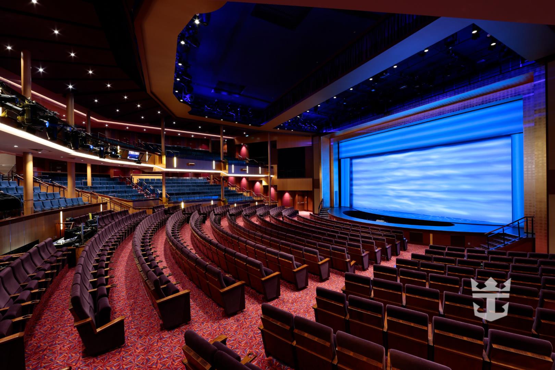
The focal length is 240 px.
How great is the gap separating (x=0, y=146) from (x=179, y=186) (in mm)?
9589

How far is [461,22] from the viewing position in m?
4.70

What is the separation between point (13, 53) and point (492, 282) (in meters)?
11.8

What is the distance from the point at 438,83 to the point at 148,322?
1047cm

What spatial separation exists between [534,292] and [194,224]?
7318 mm

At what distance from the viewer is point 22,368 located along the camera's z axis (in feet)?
6.93

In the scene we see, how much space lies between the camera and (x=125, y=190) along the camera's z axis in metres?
13.2

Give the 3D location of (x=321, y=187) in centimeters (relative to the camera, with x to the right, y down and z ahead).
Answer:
(292, 15, 1558)

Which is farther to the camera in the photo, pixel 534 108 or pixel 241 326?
pixel 534 108

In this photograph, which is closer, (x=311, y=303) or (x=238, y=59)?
(x=311, y=303)

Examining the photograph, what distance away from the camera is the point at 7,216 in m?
5.47

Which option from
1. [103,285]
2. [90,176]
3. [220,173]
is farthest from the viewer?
[220,173]

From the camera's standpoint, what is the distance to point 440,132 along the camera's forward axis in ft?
30.8

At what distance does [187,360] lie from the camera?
6.30 ft

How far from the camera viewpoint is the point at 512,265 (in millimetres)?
3930

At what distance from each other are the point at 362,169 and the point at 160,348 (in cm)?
1257

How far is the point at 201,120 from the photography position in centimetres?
1362

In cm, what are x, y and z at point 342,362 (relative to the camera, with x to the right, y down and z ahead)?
(53, 146, 193)

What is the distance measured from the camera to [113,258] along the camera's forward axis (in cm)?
553

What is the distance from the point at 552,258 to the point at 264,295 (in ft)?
19.4

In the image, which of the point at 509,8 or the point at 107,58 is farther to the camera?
the point at 107,58

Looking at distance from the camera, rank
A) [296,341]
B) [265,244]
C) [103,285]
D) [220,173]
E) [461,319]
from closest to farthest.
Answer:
[296,341]
[461,319]
[103,285]
[265,244]
[220,173]

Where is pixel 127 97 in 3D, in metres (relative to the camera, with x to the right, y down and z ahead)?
(-6.41, -3.73, 10.03)
